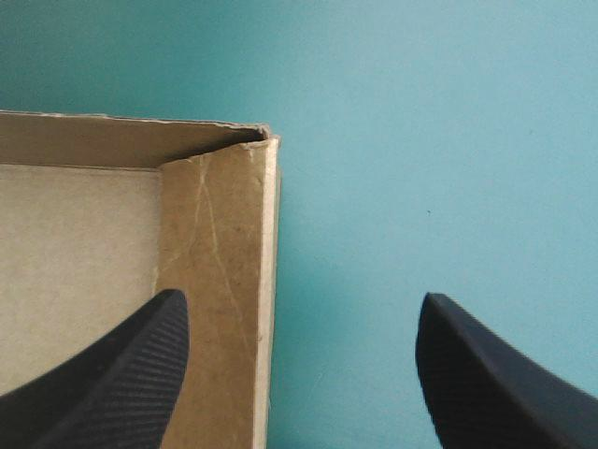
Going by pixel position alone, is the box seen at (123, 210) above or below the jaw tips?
above
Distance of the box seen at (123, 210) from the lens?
approx. 29.8 cm
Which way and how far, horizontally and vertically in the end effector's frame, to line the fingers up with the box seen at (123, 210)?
left by 11.4 cm / down by 3.6 cm
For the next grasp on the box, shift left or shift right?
left
